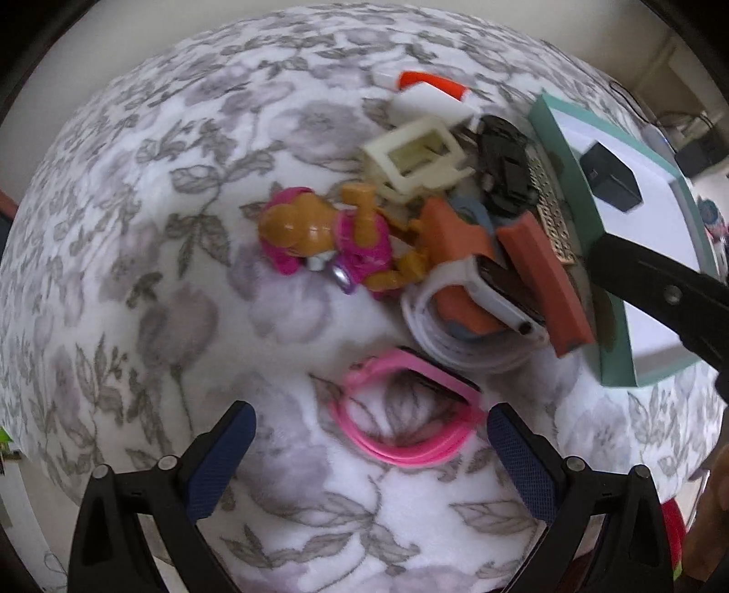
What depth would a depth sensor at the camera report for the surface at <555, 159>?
14.9 centimeters or so.
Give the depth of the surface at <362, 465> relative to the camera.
Roughly 12.1 centimeters.
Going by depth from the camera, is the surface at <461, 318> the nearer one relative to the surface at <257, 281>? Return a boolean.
True
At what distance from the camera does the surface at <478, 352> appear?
Estimated at 12.1 centimeters.
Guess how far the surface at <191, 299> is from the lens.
I'd say 13.3 centimeters.
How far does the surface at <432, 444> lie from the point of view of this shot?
I'd estimate 11.5 centimeters.
